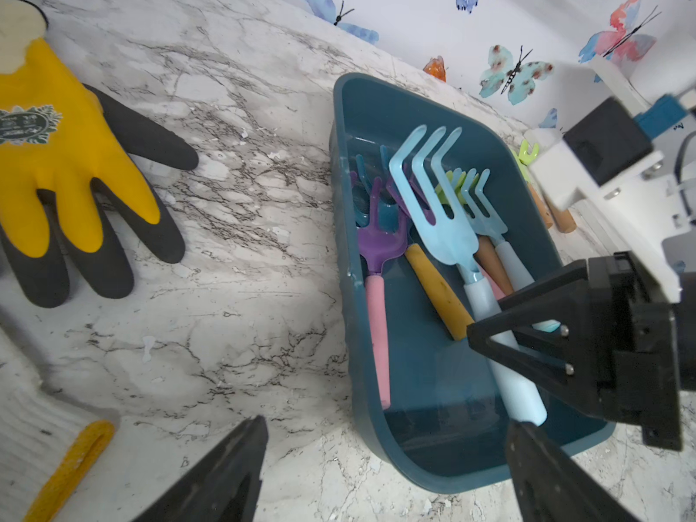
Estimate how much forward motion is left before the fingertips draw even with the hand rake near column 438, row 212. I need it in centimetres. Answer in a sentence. Along the tool axis, the hand rake near column 438, row 212 sits beyond the tool tip by 18.8 centimetres.
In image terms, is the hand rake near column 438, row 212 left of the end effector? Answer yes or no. No
